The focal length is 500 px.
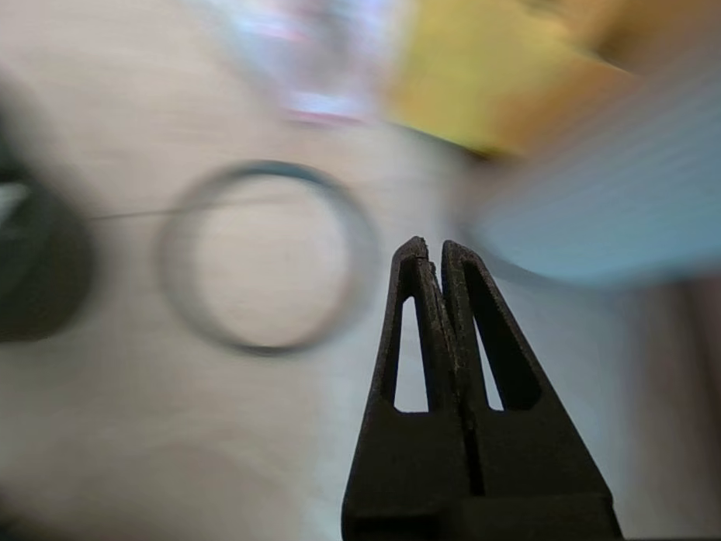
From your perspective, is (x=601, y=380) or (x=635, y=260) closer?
(x=635, y=260)

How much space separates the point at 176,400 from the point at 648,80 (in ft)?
1.954

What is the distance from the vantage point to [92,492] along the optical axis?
0.597 meters

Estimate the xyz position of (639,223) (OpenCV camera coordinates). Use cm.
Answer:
(23.6, -4.0, 40.1)

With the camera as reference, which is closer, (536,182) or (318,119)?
(536,182)

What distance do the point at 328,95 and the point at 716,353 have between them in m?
0.669

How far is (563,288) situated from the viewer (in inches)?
28.04

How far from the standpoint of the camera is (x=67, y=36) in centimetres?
66.2

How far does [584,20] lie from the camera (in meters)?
0.424

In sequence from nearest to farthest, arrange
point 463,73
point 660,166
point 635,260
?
point 660,166
point 635,260
point 463,73

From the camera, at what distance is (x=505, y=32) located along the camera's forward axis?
46.5cm

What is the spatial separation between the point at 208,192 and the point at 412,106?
0.967ft

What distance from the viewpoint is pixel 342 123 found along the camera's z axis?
0.706m

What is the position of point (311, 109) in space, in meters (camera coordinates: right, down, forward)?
(-0.064, -0.216, 0.676)

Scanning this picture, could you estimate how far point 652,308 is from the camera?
732mm

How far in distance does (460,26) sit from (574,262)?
0.294m

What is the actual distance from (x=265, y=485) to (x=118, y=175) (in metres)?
0.430

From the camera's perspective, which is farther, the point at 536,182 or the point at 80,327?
the point at 80,327

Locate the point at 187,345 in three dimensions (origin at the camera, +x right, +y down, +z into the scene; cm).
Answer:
(-21.4, 9.3, 63.8)

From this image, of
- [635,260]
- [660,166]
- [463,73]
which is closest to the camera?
[660,166]

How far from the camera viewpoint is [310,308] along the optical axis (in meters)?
0.664

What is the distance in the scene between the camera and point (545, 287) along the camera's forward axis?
0.708 meters

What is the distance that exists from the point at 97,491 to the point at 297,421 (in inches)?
9.42
